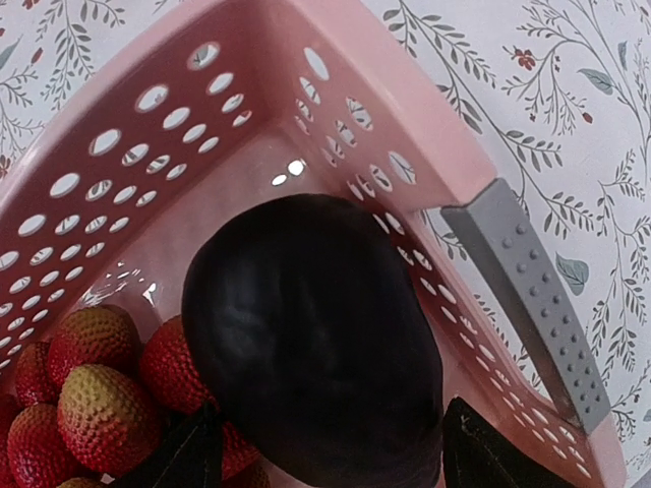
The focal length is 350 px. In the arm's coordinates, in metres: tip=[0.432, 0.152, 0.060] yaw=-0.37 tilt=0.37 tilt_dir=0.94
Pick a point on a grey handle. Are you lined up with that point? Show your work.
Grey handle: at (529, 295)
Spot straight below the gripper: (331, 418)
Gap right in the picture ≈ 0.039 m
Gap up in the picture ≈ 0.043 m
Picture right, in the arm's axes = (cos(yaw), sin(yaw)) = (cos(-0.37), sin(-0.37)) = (0.932, -0.362)
Picture up, in the arm's axes = (-sin(yaw), cos(yaw)) = (0.362, 0.932)
Move = gap right * picture right + gap up * picture up = 0.039 * (0.932, -0.362) + 0.043 * (0.362, 0.932) = (0.052, 0.026) m
Target = tip + move = (0.432, 0.152) + (0.052, 0.026) = (0.484, 0.178) m
Distance to move = sqrt(0.052^2 + 0.026^2) = 0.058 m
Lined up (within 0.02 m)? 0.058 >= 0.02, so no
